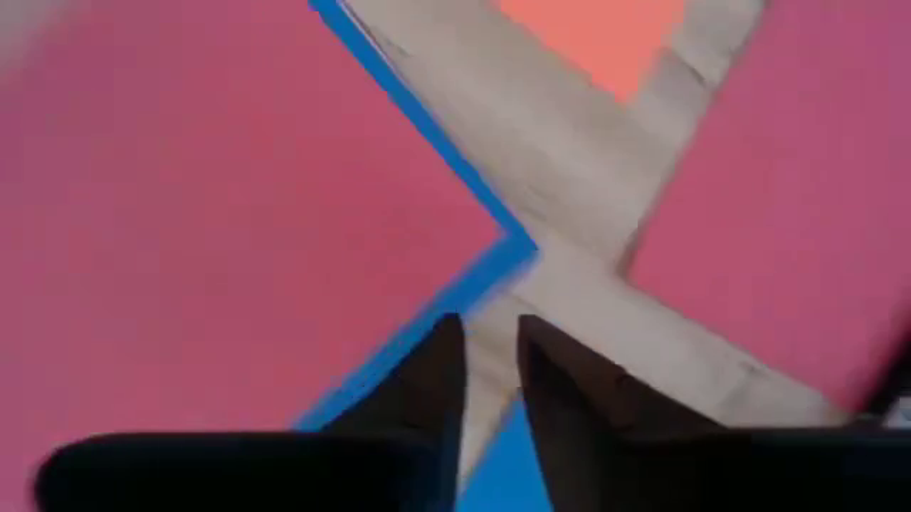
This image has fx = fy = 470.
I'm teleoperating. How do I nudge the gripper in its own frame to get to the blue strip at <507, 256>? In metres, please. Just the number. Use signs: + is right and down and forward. [0.018, 0.036, 0.152]
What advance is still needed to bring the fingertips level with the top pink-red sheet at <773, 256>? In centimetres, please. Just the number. 18.3
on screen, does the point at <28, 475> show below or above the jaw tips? below
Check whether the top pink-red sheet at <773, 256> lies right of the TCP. yes
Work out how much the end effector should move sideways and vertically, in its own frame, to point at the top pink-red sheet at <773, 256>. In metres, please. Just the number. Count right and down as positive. [0.194, 0.048]
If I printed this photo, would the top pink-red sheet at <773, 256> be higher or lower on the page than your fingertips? higher
